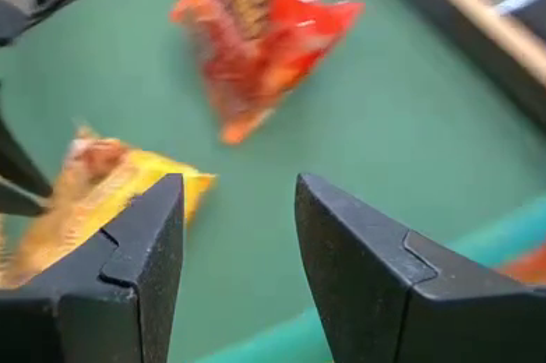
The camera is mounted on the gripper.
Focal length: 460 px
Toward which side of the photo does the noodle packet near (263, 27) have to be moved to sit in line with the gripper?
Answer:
left
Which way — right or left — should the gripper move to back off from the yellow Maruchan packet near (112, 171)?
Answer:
right
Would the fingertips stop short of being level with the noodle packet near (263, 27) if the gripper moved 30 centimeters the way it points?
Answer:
no
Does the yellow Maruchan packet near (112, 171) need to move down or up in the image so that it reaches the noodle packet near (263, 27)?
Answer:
up
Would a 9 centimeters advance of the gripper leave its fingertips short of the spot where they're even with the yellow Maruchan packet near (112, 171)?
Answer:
yes
